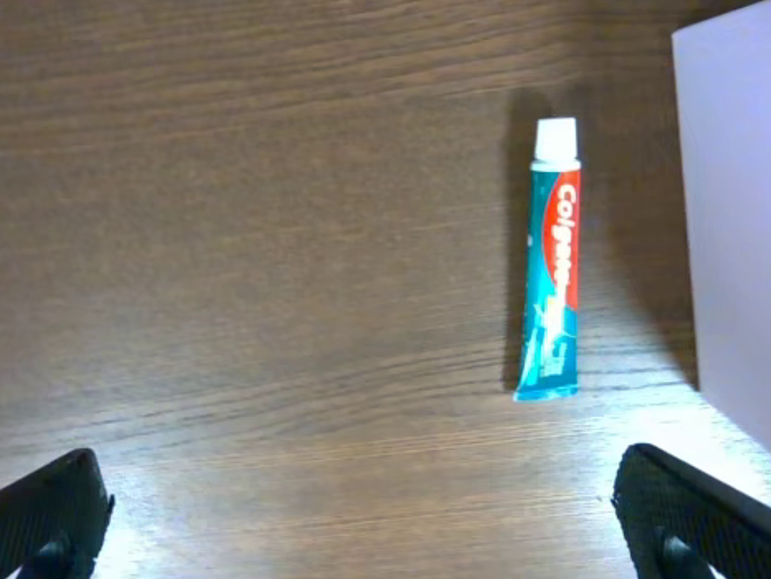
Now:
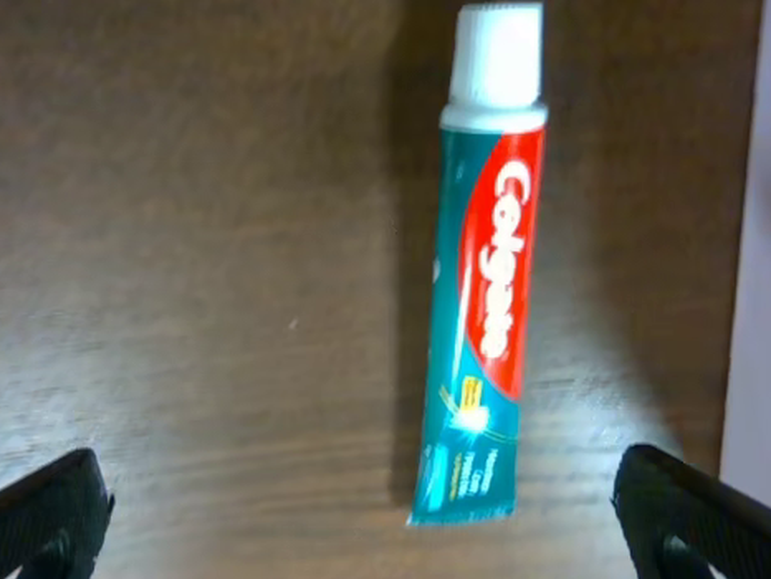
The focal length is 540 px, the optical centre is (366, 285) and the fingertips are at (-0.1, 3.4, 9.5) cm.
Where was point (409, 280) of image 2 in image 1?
[515, 251]
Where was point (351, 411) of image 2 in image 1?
[482, 328]
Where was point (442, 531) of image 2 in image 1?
[534, 407]
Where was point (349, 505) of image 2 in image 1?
[479, 392]
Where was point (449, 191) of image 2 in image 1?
[535, 200]
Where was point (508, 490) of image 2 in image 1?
[573, 374]
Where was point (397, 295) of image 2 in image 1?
[508, 259]
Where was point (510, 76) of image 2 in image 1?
[563, 147]
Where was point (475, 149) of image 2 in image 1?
[548, 180]
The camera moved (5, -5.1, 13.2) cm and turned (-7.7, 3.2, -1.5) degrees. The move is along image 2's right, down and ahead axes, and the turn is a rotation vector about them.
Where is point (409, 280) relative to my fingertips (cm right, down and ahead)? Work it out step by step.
Same point in image 1: (515, 251)
Lens distortion: small
Without the rotation = (515, 251) rotated by (7.7, -3.2, 1.5) degrees = (487, 182)
Disparity in y = 182 − 280 = -98 px
Pixels from centre = 182 − 285 = -103 px
Depth = (focal length × move down − pixels from centre × move ahead) / disparity = (540 × (-5.1) − (-103) × 13.2) / (-98) = (-2754 − (-1359.6)) / (-98) = -1394.4 / (-98) = 14.2 cm
Right of the camera = (x − centre x) × depth / focal length = (409 − 366) × 14.2 / 540 = 1.1 cm
Down from the camera = (y − centre y) × depth / focal length = (280 − 285) × 14.2 / 540 = -0.1 cm
From the fingertips = (right, down, depth) − fingertips = (1.1, -0.1, 14.2) − (-0.1, 3.4, 9.5) = (1.2, -3.5, 4.7) cm
Between the fingers? no
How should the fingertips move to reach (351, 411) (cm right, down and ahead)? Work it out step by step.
Same point in image 1: (482, 328)
Lens distortion: small
Without the rotation = (482, 328) rotated by (7.7, -3.2, 1.5) degrees = (450, 258)
Disparity in y = 258 − 411 = -153 px
Pixels from centre = 258 − 285 = -27 px
Depth = (focal length × move down − pixels from centre × move ahead) / disparity = (540 × (-5.1) − (-27) × 13.2) / (-153) = (-2754 − (-356.4)) / (-153) = -2397.6 / (-153) = 15.7 cm
Right of the camera = (x − centre x) × depth / focal length = (351 − 366) × 15.7 / 540 = -0.4 cm
Down from the camera = (y − centre y) × depth / focal length = (411 − 285) × 15.7 / 540 = 3.7 cm
From the fingertips = (right, down, depth) − fingertips = (-0.4, 3.7, 15.7) − (-0.1, 3.4, 9.5) = (-0.3, 0.3, 6.2) cm
Between the fingers? no
